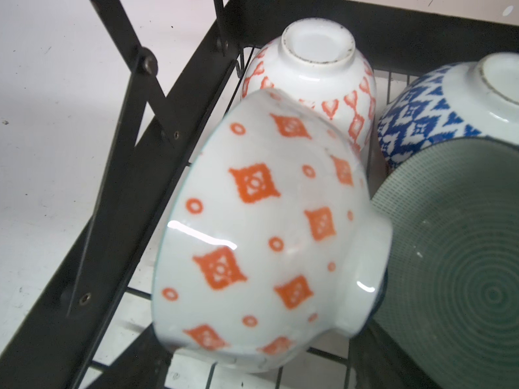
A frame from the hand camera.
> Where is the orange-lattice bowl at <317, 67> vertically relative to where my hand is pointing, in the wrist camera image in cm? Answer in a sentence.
It's 9.2 centimetres up.
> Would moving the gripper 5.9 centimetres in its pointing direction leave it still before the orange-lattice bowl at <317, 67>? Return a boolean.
true
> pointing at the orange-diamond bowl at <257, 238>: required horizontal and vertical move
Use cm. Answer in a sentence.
Correction is 0.2 centimetres to the left and 5.1 centimetres up.
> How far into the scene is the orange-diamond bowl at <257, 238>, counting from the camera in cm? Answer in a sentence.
It's about 6.0 centimetres away.
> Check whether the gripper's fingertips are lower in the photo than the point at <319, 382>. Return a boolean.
False.
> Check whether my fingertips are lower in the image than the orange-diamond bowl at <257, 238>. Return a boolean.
True.
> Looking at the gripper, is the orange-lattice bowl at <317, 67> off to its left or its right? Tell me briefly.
Right.
